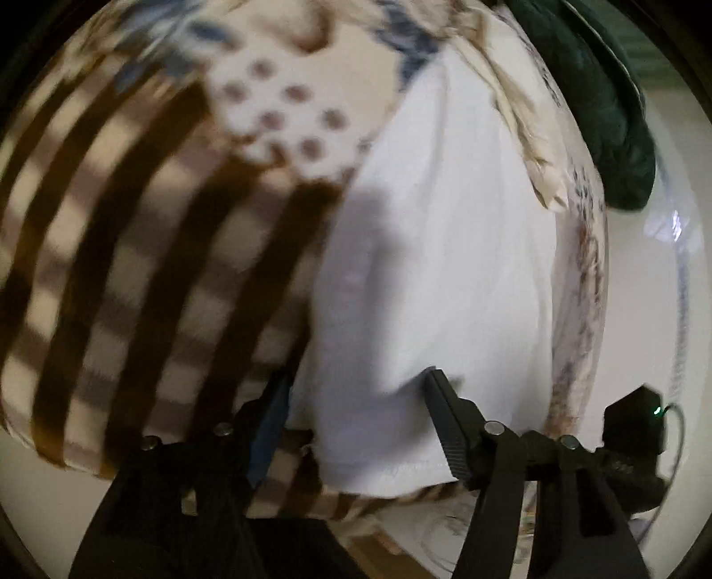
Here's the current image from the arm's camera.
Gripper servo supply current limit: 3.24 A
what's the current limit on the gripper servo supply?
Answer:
The gripper servo supply current limit is 3.24 A.
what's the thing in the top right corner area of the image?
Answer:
dark green folded fabric
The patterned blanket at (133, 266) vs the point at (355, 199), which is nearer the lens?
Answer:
the patterned blanket at (133, 266)
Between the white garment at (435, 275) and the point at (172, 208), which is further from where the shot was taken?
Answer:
the white garment at (435, 275)
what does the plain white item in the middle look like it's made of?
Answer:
It looks like a thin woven fabric, probably cotton.
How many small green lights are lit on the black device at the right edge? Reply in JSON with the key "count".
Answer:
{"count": 1}
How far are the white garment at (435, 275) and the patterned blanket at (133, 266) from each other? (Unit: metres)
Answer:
0.12 m
